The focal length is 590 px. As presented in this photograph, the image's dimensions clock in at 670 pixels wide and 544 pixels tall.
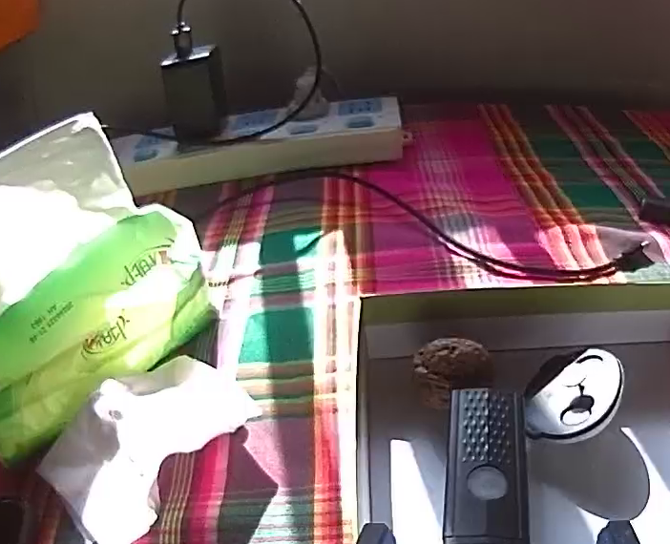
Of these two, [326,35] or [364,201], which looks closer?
[364,201]

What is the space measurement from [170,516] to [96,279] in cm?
12.2

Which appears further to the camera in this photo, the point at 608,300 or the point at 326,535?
the point at 608,300

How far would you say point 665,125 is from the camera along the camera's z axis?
47.9 centimetres

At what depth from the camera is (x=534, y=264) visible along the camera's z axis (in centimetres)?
30.1

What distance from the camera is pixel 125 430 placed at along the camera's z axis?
0.220 meters

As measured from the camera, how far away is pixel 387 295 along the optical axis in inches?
9.29

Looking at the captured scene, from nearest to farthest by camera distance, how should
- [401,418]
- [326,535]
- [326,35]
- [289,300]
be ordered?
[326,535], [401,418], [289,300], [326,35]

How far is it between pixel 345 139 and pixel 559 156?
0.159 metres

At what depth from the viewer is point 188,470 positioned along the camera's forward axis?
0.735 ft

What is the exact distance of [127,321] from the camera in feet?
0.833

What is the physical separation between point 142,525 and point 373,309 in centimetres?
12.4

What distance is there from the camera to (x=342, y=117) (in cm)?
44.1

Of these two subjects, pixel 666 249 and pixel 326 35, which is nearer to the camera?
pixel 666 249

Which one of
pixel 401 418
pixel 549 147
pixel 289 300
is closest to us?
pixel 401 418

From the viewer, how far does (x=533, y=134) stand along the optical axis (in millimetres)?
456

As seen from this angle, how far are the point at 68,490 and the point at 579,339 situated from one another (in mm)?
230

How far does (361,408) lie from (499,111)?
0.378 meters

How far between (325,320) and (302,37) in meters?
0.373

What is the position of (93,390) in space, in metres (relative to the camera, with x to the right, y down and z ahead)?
(-0.108, 0.046, 0.241)

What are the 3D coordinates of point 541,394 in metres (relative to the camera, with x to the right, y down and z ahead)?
(0.079, 0.047, 0.213)

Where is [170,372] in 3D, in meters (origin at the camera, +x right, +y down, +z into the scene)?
(-0.075, 0.041, 0.255)

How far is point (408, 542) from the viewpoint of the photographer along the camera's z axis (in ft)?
0.592
